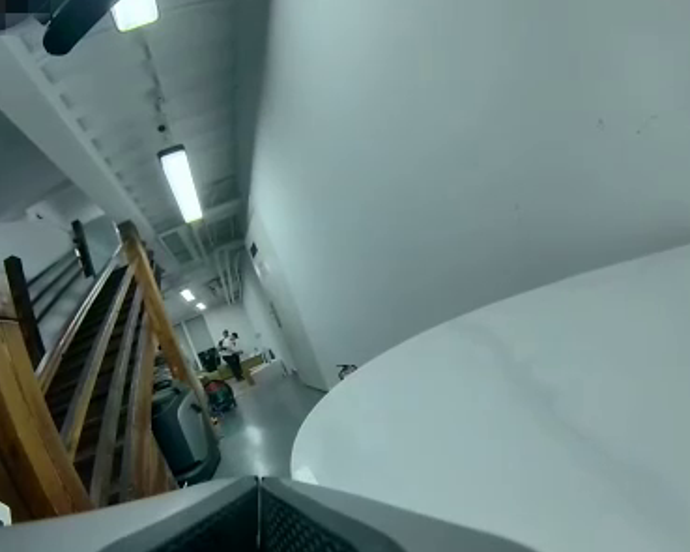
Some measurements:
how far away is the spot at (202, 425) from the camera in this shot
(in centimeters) About 179 cm
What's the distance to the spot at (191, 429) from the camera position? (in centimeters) About 157 cm
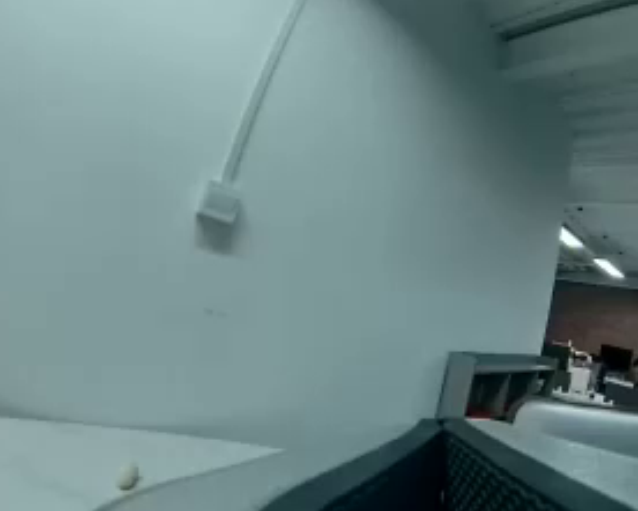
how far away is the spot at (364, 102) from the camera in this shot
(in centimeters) About 109 cm
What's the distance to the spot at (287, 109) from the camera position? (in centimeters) About 97 cm
